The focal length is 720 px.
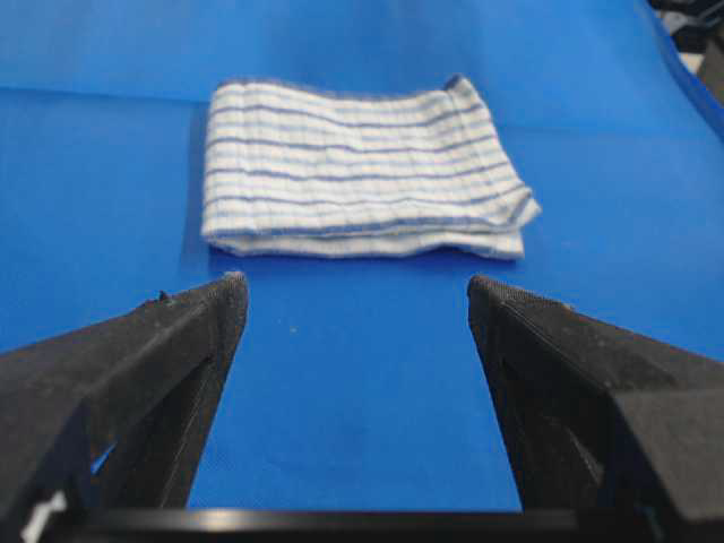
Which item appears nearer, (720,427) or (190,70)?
(720,427)

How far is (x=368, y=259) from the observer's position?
389 mm

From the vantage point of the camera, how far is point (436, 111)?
0.47 m

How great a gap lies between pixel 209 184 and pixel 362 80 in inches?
6.81

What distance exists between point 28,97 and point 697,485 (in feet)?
1.53

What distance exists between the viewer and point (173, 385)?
12.1cm

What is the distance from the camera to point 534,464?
0.415 feet

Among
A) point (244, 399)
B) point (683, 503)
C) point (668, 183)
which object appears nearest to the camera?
point (683, 503)

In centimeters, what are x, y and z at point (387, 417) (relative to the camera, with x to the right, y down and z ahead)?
(1.7, 6.7, 32.1)

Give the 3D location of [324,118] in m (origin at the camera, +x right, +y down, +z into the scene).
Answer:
(-0.016, -0.093, 0.449)

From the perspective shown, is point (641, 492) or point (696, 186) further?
point (696, 186)

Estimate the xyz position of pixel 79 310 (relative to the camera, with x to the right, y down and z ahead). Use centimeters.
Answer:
(-12.9, 2.1, 34.4)

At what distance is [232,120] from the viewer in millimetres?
428

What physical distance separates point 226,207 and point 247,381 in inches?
3.85

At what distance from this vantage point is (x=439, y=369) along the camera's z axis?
34.3 cm

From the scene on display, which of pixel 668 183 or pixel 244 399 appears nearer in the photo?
pixel 244 399

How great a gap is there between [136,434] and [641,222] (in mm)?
381

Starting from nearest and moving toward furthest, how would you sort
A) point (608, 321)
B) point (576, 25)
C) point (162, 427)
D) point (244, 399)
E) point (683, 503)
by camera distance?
point (683, 503) < point (162, 427) < point (244, 399) < point (608, 321) < point (576, 25)

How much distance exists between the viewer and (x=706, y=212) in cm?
45.3

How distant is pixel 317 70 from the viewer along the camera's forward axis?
51.9 centimetres

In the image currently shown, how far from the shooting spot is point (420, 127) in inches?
18.31

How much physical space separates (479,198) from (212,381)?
0.30 meters

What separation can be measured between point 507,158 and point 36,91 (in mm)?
304
